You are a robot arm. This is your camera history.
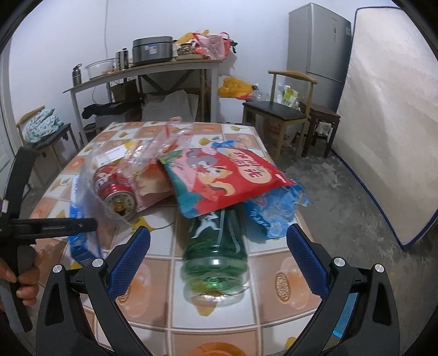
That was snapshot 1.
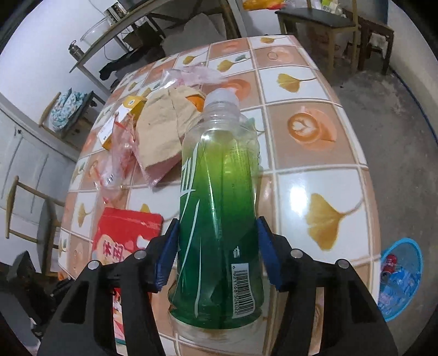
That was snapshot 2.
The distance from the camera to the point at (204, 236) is 9.6 cm.
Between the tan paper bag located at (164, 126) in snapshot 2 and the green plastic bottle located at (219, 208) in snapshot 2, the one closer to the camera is the green plastic bottle.
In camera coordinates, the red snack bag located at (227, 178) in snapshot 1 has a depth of 21.5 cm.
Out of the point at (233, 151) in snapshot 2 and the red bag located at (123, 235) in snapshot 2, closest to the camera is the point at (233, 151) in snapshot 2.
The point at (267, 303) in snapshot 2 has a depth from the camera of 11.5 cm.
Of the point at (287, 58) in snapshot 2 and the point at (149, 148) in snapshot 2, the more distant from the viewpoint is the point at (287, 58) in snapshot 2.
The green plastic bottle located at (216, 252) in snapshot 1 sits 14.3 cm from the camera.
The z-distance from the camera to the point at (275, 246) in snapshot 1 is 21.2 cm.
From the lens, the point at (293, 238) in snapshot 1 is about 9.7 cm away.
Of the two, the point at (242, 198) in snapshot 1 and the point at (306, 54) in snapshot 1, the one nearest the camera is the point at (242, 198) in snapshot 1.
